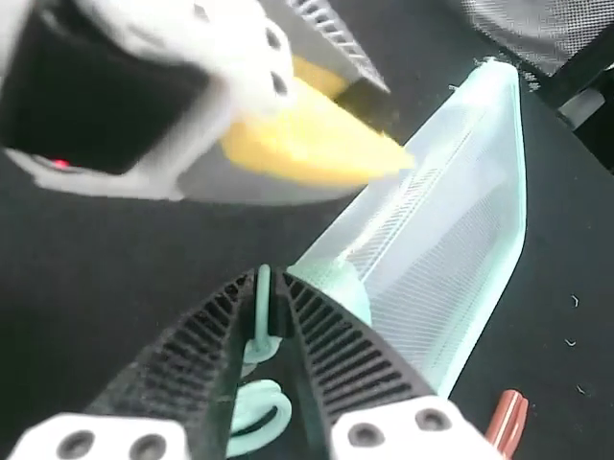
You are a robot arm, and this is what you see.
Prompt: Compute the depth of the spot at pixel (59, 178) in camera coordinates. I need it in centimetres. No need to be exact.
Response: 8 cm

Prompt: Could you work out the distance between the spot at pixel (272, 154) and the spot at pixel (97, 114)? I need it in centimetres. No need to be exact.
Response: 3 cm

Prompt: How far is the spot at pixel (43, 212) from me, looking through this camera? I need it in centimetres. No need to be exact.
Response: 21 cm

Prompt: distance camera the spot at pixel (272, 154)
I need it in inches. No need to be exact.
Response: 3 in

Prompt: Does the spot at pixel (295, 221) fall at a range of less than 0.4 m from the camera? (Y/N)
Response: Y

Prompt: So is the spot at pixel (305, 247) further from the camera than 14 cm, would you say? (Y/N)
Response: Y

